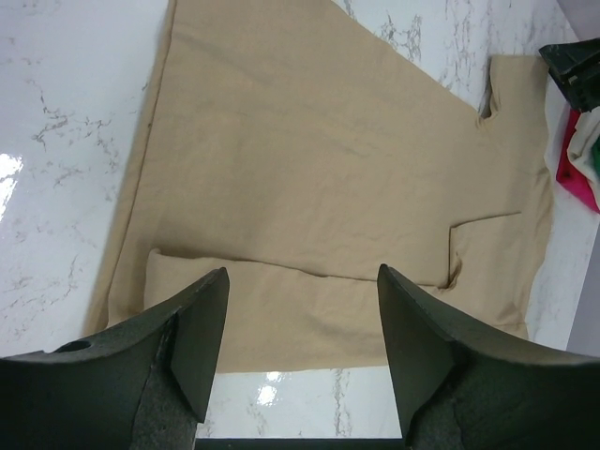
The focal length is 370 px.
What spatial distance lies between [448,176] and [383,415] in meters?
0.312

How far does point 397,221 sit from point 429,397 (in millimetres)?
353

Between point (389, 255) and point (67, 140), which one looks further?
point (389, 255)

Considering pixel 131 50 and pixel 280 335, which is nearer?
pixel 131 50

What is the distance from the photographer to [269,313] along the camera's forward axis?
1.129 ft

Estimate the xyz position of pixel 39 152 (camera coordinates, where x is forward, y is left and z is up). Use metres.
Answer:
(0.235, 0.172, 0.048)

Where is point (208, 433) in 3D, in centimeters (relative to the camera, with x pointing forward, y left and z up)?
(32.4, 8.6, -18.4)

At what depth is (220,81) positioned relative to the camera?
0.967 feet

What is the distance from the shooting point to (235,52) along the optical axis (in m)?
0.298

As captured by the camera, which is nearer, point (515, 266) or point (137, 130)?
point (137, 130)

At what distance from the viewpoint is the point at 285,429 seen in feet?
1.218

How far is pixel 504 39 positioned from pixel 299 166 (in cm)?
39.0

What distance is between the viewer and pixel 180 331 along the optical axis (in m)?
0.091

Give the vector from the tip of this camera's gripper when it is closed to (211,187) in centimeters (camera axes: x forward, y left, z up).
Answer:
(15.1, 7.5, 5.1)

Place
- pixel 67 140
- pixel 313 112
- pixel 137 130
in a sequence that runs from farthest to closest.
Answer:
pixel 313 112, pixel 137 130, pixel 67 140

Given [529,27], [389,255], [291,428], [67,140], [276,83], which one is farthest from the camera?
[529,27]

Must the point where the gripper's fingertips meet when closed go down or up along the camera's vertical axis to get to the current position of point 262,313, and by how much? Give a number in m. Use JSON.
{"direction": "down", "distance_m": 0.062}

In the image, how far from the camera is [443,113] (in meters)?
0.453

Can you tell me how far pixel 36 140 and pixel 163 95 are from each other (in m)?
0.088

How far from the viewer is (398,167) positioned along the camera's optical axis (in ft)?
1.372

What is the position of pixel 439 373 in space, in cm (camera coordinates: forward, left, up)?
(8.0, -2.9, -3.2)

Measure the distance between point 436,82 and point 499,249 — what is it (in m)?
0.280

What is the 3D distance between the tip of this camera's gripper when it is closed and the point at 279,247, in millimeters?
196

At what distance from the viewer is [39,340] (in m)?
0.247

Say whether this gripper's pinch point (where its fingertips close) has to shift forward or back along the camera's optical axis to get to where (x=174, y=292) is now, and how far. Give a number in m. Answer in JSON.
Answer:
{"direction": "forward", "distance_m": 0.132}

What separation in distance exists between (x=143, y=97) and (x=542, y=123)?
607 mm

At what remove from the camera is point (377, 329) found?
0.428 metres
